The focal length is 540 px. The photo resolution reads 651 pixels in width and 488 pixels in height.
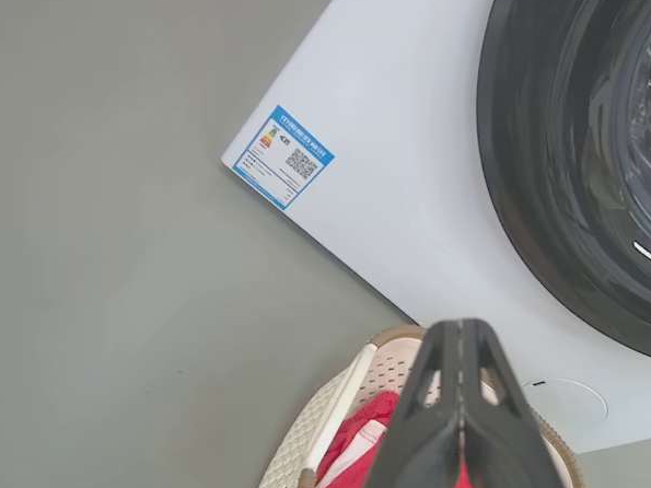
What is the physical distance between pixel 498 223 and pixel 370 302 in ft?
0.675

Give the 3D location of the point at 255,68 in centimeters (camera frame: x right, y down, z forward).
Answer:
(-8.3, -21.9, 70.7)

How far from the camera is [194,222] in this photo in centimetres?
57.7

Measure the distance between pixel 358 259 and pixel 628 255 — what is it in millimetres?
295

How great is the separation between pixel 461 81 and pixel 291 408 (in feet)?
1.123

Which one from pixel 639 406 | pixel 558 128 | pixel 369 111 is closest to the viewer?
pixel 558 128

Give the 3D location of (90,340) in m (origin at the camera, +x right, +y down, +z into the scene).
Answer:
(-0.185, 0.079, 0.487)

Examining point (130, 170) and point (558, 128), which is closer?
point (558, 128)

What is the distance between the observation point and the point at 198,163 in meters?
0.609

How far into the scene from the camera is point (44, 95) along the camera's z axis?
0.564m

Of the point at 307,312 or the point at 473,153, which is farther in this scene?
the point at 307,312

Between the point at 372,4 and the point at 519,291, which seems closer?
the point at 372,4

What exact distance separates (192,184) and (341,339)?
0.223m

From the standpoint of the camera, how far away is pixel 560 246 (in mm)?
436

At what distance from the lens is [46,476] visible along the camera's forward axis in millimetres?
433

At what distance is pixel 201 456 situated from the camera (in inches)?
18.94

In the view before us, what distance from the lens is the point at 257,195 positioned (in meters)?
0.625

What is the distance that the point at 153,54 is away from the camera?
644 mm

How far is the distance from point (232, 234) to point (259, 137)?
0.106m

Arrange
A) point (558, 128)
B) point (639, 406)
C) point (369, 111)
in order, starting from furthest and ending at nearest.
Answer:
point (639, 406), point (369, 111), point (558, 128)

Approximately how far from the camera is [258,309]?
0.567m

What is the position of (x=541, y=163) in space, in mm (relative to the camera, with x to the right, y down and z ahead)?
(171, -66, 405)

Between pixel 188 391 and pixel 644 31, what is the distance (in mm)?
468
